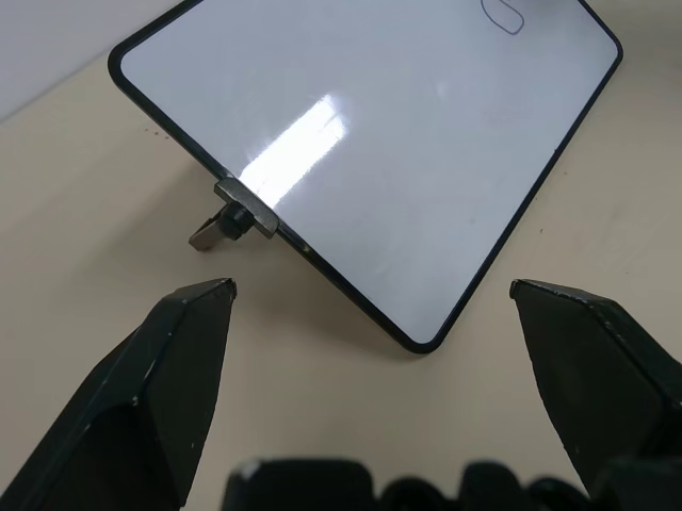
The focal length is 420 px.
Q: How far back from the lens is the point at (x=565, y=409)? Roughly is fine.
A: about 8 cm
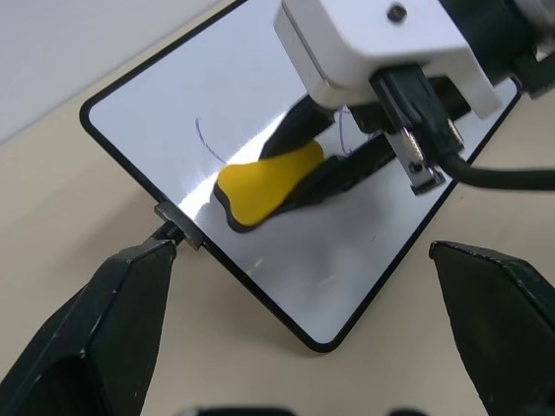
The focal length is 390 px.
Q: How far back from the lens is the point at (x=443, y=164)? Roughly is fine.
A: about 12 cm
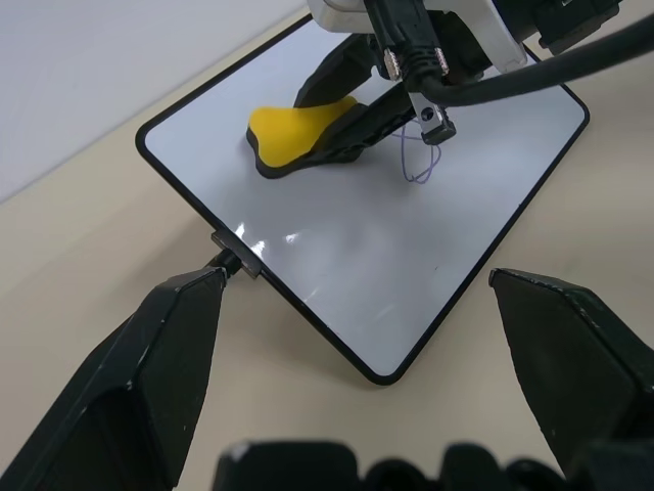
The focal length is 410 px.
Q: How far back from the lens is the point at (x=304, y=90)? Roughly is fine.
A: about 21 cm
